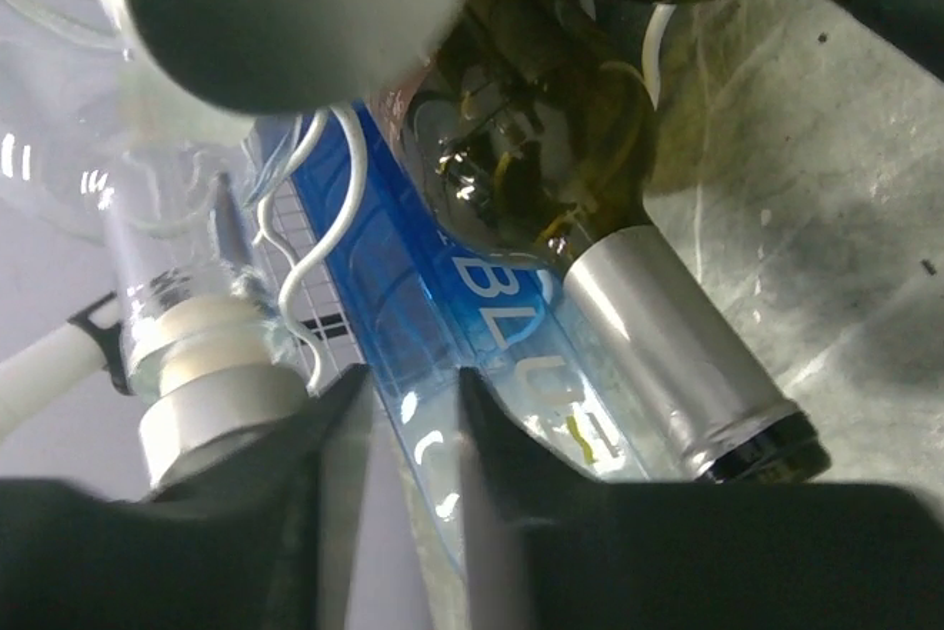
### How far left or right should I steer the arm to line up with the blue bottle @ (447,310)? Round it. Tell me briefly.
Something like 1 cm to the right.

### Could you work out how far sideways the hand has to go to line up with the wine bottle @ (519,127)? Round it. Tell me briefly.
Best guess: 3 cm to the right.

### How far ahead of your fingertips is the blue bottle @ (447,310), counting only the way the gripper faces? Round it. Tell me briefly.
6 cm along the approach axis.

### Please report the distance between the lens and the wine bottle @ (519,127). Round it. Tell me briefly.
Looks like 17 cm.

